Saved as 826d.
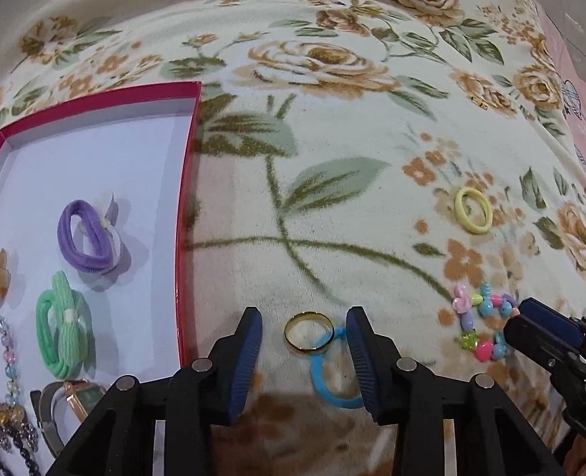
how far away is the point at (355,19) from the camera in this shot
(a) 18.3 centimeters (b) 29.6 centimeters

(b)

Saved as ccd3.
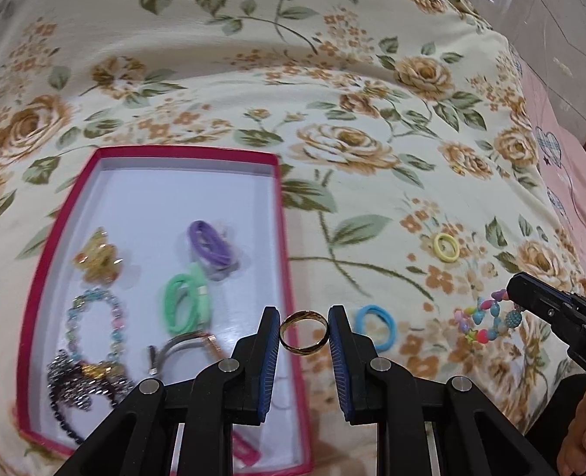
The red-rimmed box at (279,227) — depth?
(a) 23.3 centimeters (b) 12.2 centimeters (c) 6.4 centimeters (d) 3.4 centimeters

(a)

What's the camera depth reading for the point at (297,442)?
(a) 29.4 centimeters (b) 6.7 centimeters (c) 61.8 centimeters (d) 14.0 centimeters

(d)

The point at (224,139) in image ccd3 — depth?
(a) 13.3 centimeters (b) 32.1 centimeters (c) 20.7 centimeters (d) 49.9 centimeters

(b)

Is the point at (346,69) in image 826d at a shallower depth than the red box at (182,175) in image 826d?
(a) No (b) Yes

(a)

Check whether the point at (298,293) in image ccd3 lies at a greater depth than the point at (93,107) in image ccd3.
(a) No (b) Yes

(a)

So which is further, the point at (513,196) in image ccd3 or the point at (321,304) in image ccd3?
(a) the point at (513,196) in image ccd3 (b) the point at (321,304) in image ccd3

(a)

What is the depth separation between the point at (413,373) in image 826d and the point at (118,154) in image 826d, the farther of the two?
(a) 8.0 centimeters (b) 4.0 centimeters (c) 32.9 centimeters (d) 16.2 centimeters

(a)

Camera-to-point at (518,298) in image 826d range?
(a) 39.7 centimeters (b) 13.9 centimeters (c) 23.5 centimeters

(b)

